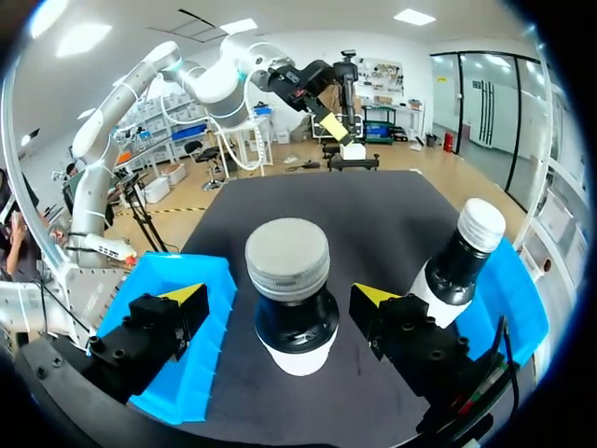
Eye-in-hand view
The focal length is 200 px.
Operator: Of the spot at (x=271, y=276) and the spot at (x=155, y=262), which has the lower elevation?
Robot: It's the spot at (x=155, y=262).
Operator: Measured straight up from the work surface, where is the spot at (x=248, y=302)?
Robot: Its height is 0.0 inches.
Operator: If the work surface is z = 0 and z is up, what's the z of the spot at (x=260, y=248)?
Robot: It's 7.7 inches up.
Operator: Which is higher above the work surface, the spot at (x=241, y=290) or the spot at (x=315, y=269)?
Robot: The spot at (x=315, y=269) is higher.
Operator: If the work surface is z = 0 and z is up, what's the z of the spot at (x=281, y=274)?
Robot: Its height is 7.7 inches.
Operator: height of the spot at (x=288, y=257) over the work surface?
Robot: Its height is 7.7 inches.
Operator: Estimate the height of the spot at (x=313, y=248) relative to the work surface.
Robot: Its height is 7.7 inches.
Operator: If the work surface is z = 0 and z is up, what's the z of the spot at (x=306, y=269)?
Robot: Its height is 7.7 inches.
